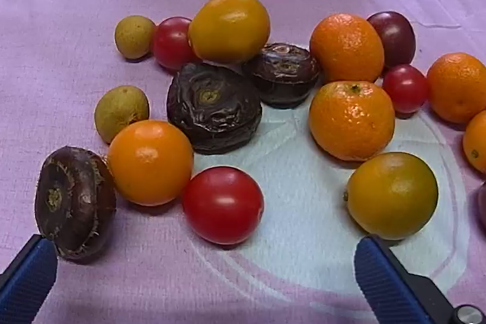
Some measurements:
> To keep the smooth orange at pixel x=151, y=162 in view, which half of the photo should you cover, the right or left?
Right.
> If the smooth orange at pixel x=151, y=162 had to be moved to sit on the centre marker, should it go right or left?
Right.
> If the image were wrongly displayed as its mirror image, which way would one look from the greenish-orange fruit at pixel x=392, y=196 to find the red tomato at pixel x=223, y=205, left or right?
Right.
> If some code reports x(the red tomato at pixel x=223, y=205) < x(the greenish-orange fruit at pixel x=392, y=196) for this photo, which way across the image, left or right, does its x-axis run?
Right.
